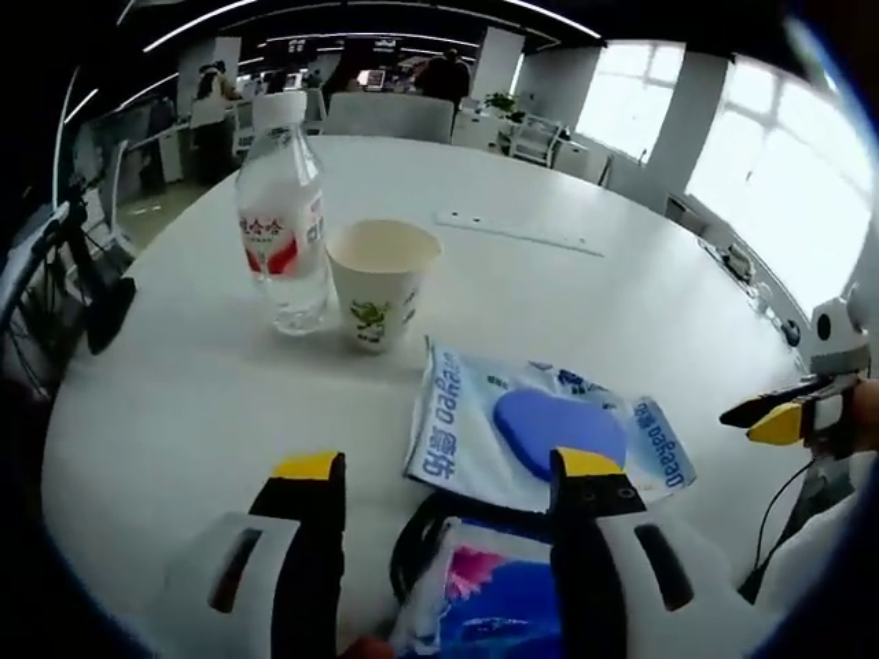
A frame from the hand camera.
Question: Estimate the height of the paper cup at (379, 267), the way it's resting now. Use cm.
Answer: It stands 8.0 centimeters high.

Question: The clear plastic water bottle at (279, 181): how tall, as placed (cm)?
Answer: Its top is 16.8 centimeters up.

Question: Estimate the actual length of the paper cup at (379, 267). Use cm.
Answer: 8.9 centimeters end to end.

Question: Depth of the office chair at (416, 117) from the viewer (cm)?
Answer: It's roughly 81.3 centimeters from the lens.

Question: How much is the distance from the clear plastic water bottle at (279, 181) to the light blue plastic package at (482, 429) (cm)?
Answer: Estimated: 18.1 centimeters.

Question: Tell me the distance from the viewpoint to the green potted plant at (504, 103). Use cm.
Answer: Maybe 260.8 centimeters.

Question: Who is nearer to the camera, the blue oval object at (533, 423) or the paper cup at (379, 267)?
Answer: The blue oval object is nearer the lens.

